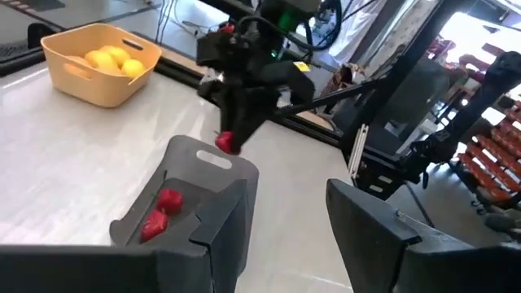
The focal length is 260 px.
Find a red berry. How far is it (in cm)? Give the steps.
Location: (171, 198)
Opposite edges: (168, 214), (172, 189)
Apparent size = √((172 - 168)² + (214 - 189)²) = 25 px
Real size ≈ 3.5 cm
Distance = focal length × real size / apparent size = 260 × 3.5 / 25 = 36.4 cm
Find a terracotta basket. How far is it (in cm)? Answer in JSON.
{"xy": [106, 89], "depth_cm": 45.8}
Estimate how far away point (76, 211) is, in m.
0.32
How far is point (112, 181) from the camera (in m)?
0.38
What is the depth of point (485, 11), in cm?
373.7
